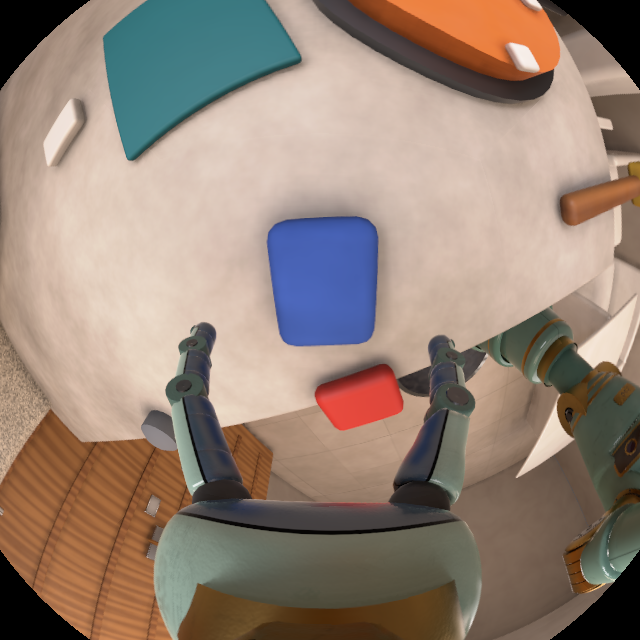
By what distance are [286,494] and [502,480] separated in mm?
3091

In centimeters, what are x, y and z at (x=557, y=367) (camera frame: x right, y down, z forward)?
(48.8, 9.8, 30.6)

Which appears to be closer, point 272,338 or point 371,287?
point 371,287

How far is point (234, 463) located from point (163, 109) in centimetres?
17.1

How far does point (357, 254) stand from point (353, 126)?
0.236ft

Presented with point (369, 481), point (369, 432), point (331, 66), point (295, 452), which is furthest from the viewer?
point (369, 481)

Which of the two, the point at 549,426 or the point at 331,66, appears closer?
the point at 331,66

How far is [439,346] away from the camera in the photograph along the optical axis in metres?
0.083

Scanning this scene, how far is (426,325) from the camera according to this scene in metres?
0.149

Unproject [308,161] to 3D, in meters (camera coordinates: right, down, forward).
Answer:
(-0.006, -0.082, 0.104)

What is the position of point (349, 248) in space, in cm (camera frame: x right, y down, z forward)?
(1.3, -3.2, 10.3)

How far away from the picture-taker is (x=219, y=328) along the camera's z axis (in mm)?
153

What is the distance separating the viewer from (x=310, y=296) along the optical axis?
11.4cm

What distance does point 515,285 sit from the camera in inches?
5.21

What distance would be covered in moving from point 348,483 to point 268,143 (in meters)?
2.658

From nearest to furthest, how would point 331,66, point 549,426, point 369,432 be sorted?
1. point 331,66
2. point 549,426
3. point 369,432

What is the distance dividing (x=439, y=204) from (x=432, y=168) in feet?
0.070

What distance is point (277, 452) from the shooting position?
5.694ft

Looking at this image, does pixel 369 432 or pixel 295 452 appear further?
pixel 295 452

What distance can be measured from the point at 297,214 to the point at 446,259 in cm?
9.2

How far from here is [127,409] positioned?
0.212 m

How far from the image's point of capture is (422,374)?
1306 millimetres

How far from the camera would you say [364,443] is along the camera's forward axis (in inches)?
64.91
